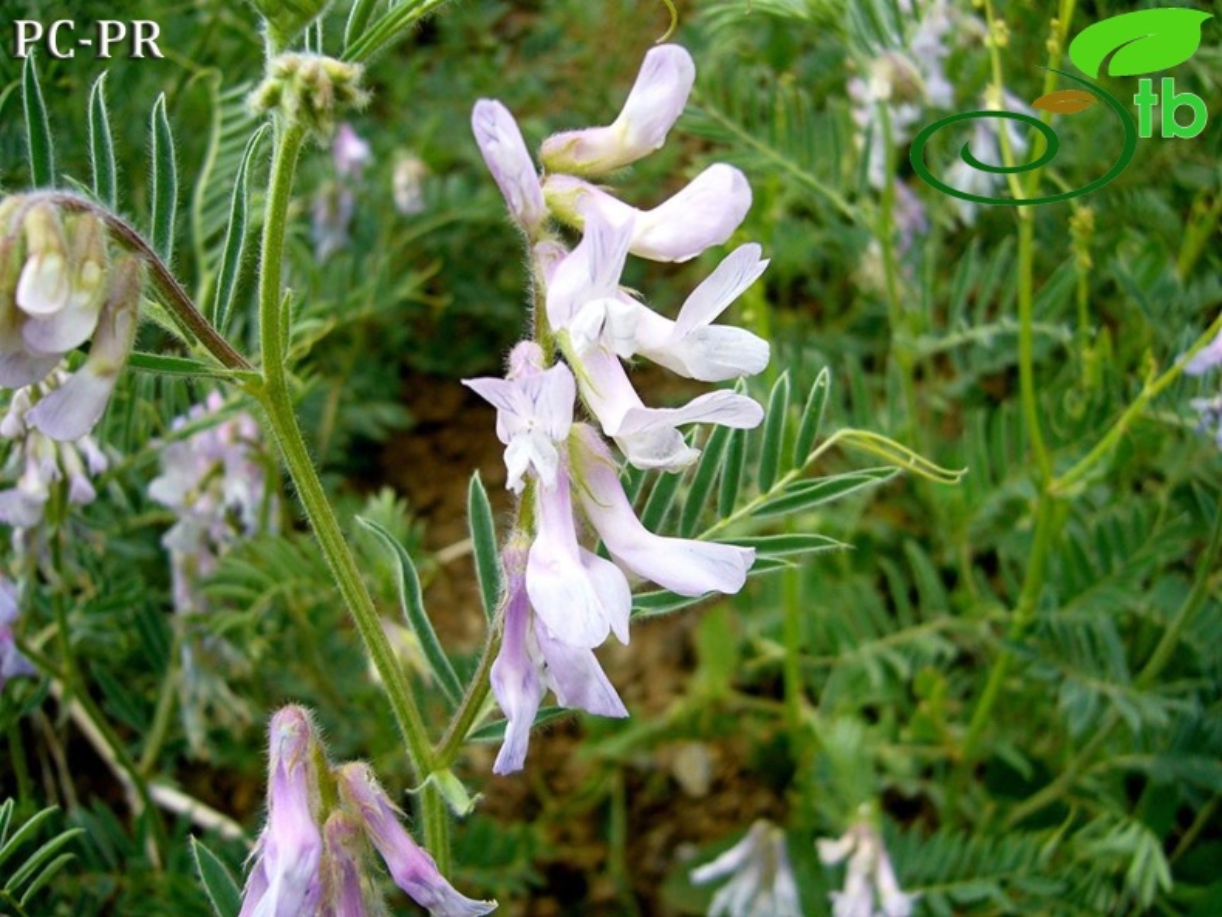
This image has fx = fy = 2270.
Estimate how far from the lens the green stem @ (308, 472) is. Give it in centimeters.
Roughly 17.7 centimeters.
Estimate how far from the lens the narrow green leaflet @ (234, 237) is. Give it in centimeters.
Roughly 18.3 centimeters.
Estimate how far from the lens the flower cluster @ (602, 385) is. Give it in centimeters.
Roughly 16.2 centimeters.
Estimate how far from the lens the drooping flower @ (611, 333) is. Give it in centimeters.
Roughly 16.0 centimeters.
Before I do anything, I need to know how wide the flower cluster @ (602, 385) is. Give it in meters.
Roughly 0.020 meters.
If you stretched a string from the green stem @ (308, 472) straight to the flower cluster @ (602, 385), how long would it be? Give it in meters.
Roughly 0.028 meters.
